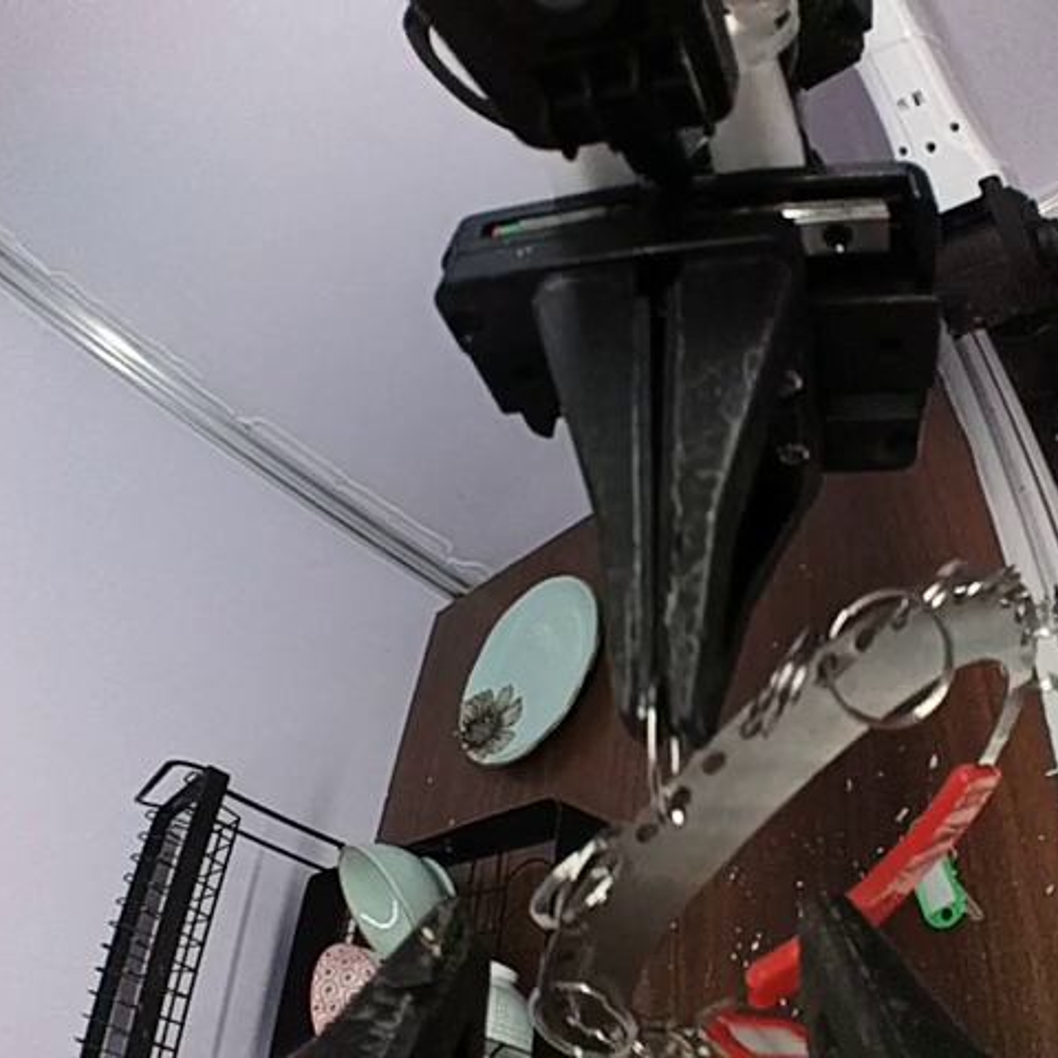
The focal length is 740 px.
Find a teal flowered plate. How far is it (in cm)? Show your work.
Position in the image: (538, 651)
Opposite edges: (484, 762), (577, 577)
Size in pixels = √((577 − 484)² + (762 − 577)²) = 207 px
Physical size ≈ 19.4 cm
Depth = focal length × physical size ÷ size in pixels = 740 × 19.4 ÷ 207 = 69.4 cm
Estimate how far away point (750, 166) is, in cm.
13.0
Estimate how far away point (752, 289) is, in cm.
11.6
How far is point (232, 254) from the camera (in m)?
0.65
